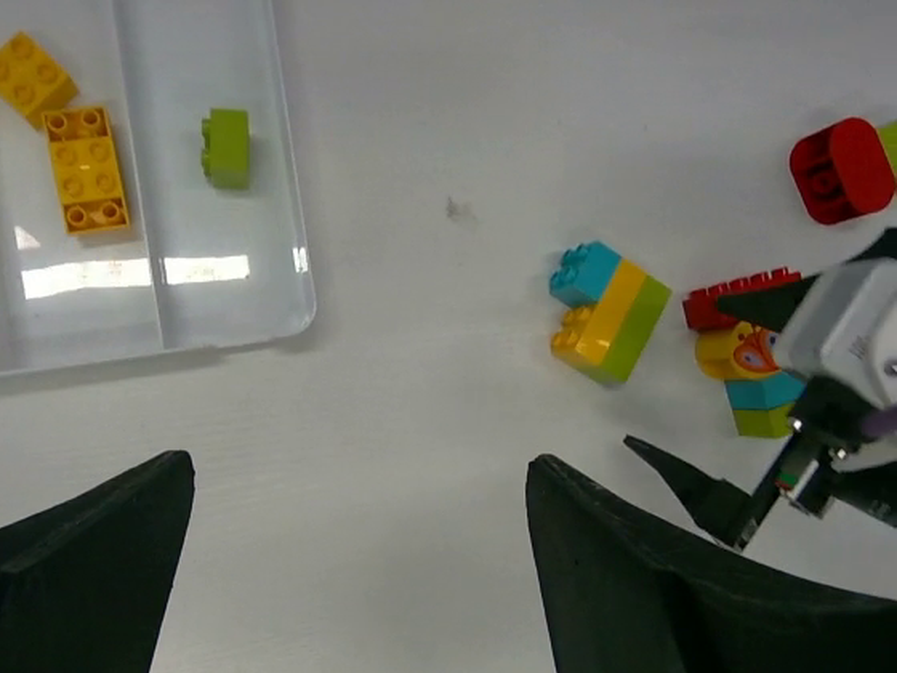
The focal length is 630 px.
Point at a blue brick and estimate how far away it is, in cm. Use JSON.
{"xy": [588, 265], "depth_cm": 35.9}
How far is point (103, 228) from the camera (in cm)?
31.9
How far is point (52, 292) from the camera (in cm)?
33.2
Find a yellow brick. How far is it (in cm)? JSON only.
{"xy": [23, 72], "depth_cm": 31.1}
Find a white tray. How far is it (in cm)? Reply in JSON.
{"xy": [5, 295], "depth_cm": 32.8}
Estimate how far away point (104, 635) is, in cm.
10.3
